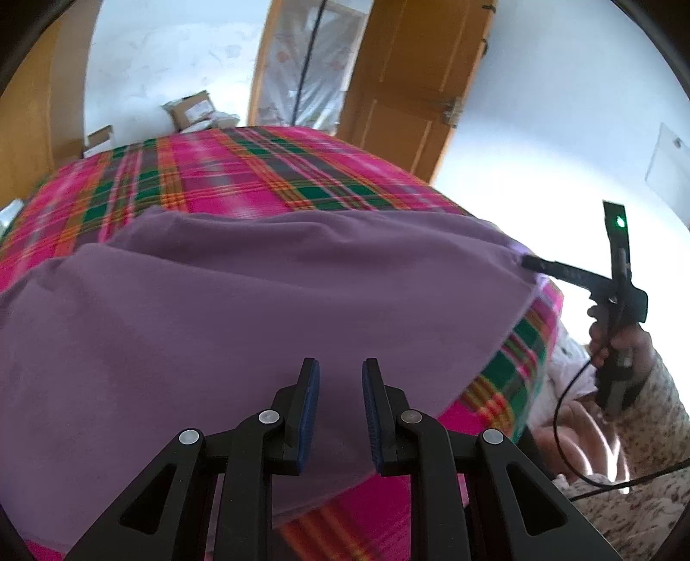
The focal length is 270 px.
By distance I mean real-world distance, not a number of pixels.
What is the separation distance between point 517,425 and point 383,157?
68.69 inches

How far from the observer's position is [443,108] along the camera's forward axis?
107.7cm

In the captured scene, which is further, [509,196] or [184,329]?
[509,196]

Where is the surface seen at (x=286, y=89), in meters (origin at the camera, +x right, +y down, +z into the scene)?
(-0.405, -1.452, 1.430)

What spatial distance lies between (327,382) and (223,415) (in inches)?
2.18

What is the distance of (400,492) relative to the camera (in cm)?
10.5

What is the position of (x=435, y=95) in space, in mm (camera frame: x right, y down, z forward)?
(500, -1100, 1087)

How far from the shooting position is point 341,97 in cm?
170.1

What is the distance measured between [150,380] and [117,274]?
0.238ft

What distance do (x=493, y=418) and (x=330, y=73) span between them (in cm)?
221.7

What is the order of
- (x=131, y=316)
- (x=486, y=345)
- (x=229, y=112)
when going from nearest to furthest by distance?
(x=131, y=316)
(x=486, y=345)
(x=229, y=112)

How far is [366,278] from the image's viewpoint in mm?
194

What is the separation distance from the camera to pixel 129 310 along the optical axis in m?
0.112

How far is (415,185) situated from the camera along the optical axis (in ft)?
1.467

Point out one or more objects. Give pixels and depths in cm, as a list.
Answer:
- purple garment (267, 302): 15.3 cm
- bed (224, 173): 32.0 cm

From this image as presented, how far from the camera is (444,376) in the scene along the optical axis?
15.2 centimetres

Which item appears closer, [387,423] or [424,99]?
[387,423]

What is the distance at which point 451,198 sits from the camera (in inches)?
58.96
